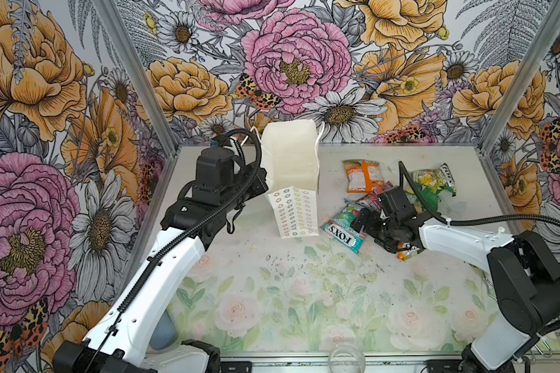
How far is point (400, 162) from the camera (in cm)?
78.6
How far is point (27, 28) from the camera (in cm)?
64.6
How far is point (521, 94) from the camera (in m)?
1.06
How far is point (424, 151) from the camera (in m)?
1.25
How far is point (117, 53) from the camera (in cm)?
93.8
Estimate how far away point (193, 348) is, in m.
0.66
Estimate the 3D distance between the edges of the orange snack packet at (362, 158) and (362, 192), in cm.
13.1
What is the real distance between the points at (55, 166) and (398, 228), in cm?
76.1
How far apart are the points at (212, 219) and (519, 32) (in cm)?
98.8
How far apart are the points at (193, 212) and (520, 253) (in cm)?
52.8
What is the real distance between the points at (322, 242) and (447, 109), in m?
0.65
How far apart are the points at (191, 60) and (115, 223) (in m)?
0.53
